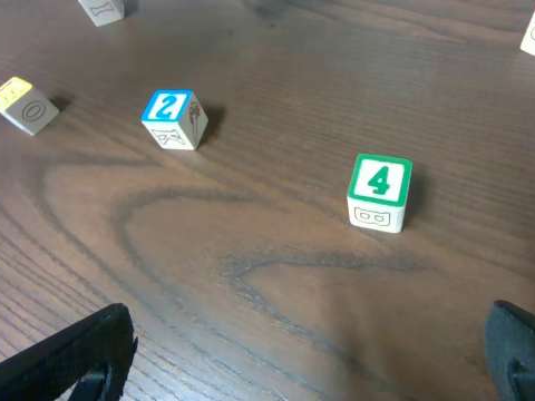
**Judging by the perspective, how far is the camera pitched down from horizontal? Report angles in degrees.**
56

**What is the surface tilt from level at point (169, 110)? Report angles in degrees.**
0

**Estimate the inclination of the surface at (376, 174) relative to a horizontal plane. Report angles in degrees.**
1

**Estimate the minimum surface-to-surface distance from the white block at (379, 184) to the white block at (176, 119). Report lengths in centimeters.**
11.8

